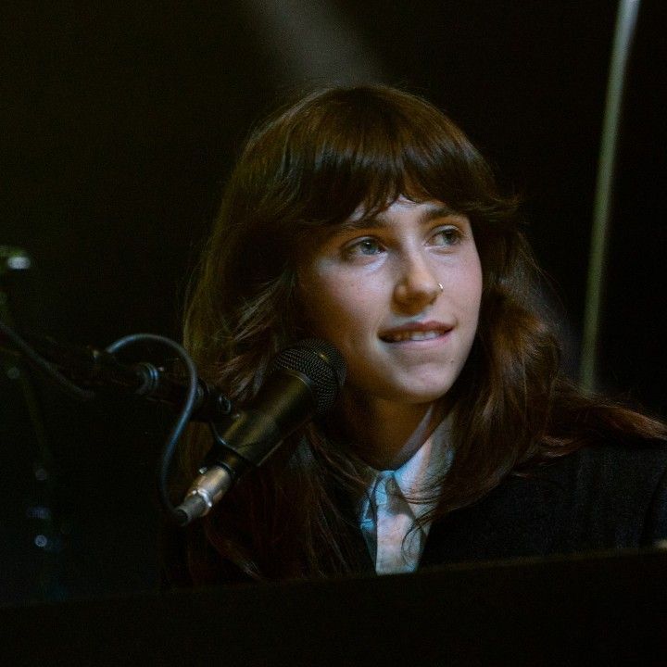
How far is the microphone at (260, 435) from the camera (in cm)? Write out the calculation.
Edges: (335, 349), (173, 512)
Physical size across the line of sight ≈ 15.2 cm
Size in the image = √((335 - 173)² + (512 - 349)²) = 230 px
Focal length ≈ 6540 px
Distance from the camera = focal length × physical size / size in the image = 6540 × 15.2 / 230 = 432.2 cm
